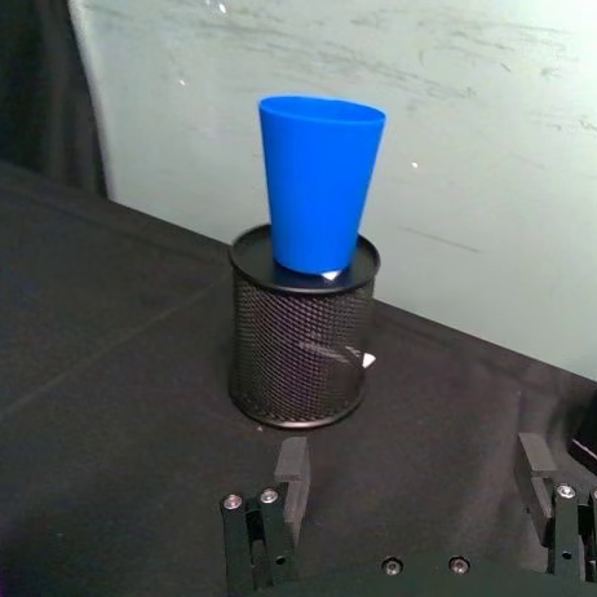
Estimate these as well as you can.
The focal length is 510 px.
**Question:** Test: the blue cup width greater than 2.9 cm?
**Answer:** Yes

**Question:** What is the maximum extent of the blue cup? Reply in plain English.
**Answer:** around 9.6 cm

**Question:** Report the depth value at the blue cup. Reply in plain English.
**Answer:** 22.7 cm from the camera.

